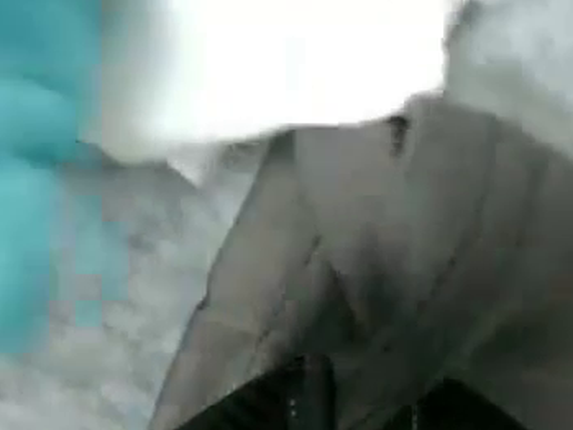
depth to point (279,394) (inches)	4.6
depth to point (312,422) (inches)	4.9
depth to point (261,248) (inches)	5.5
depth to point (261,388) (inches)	4.7
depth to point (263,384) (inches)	4.8
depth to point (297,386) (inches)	4.8
